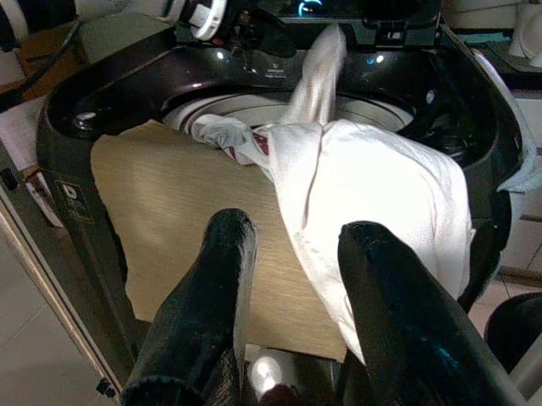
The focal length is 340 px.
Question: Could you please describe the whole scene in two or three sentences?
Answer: Two dark gripper fingers reach toward an open, glossy black machine that looks like a top-loading washer. A white cloth is draped out of its round opening and over the front edge, next to a flat tan panel. Pale floor tiles are visible at the sides.

Question: How far is the dark washing machine at column 77, row 127 to the point at column 119, row 337? Give it in cm.
Answer: 39.1 cm

Question: Please tell me the depth of the point at column 294, row 300 as seen from the camera. Give it in cm.
Answer: 39.8 cm

Question: Depth check: which is nearer the camera, the dark washing machine at column 77, row 127 or the point at column 119, row 337?
Answer: the dark washing machine at column 77, row 127

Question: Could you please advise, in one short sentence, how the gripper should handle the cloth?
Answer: Pinch a loose fold of the cloth gently and lift it slowly so that it doesn't snag.

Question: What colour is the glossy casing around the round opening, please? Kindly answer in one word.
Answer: Black

Question: Check which of the point at column 304, row 166 and the point at column 424, row 82 is farther from the camera.
Answer: the point at column 424, row 82

